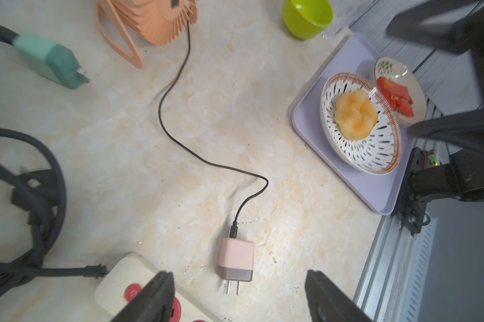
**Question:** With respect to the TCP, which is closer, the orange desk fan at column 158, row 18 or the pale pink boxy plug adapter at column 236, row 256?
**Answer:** The pale pink boxy plug adapter

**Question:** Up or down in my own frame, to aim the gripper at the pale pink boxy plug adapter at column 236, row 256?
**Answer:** Down

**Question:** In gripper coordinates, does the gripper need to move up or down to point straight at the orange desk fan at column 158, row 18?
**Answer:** Up

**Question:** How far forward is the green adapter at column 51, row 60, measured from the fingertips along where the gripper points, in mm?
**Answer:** About 160 mm

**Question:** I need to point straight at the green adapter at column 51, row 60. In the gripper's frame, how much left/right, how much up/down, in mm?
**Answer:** Left 192 mm, up 99 mm

